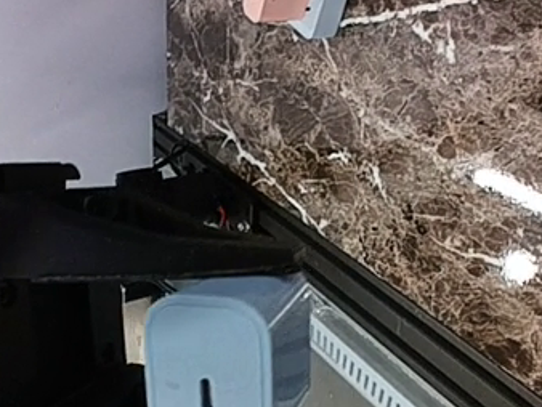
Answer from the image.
Ranking the spot at (448, 93) and the spot at (198, 172) by depth, the farther comes out as the spot at (198, 172).
Between the spot at (117, 305) and the spot at (473, 170), the greater distance from the camera belongs to the spot at (473, 170).
Of the pair the spot at (114, 140) and the spot at (26, 260), the one farther out is the spot at (114, 140).
Going straight from the spot at (473, 170) to the spot at (198, 172) covers 40.9cm.
The depth of the spot at (133, 207) is 16.7cm.
